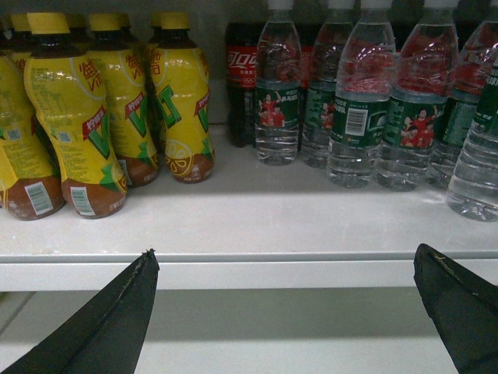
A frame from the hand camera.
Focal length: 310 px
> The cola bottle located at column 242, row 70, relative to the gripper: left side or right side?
I'm going with left.
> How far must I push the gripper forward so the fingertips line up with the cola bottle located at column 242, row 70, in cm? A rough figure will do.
Around 41 cm to go.
